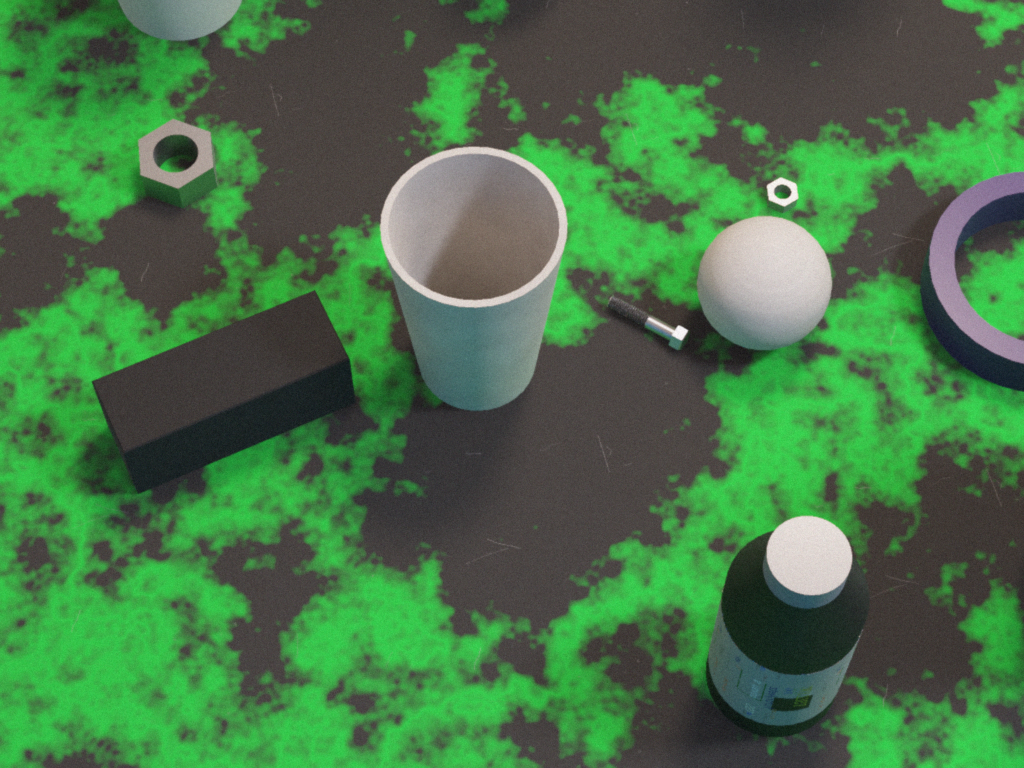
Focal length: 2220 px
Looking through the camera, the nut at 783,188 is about 39.0 inches away.
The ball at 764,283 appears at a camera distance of 35.9 inches.
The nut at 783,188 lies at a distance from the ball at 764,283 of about 3.7 inches.
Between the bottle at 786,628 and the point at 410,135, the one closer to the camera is the bottle at 786,628.
